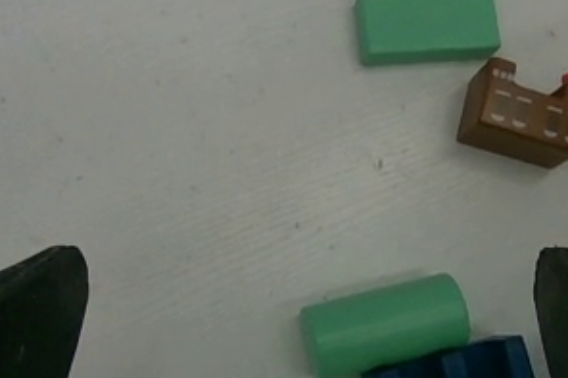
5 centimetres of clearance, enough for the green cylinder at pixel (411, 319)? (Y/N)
Y
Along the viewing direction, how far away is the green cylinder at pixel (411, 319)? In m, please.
0.276 metres
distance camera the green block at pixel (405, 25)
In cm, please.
31.6 centimetres
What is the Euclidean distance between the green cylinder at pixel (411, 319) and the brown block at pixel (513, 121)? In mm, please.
88 millimetres
